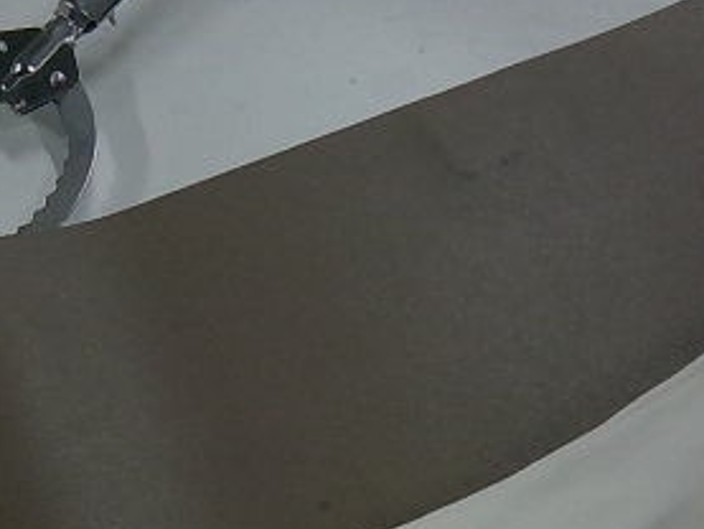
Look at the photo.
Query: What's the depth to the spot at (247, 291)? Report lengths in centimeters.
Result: 33.8cm
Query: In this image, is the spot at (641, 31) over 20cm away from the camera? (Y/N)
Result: Y
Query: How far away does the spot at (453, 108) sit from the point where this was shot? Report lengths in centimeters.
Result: 37.9cm
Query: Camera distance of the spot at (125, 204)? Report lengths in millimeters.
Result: 500mm
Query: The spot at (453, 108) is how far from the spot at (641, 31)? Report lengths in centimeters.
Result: 6.6cm
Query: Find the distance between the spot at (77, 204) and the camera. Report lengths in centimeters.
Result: 49.0cm
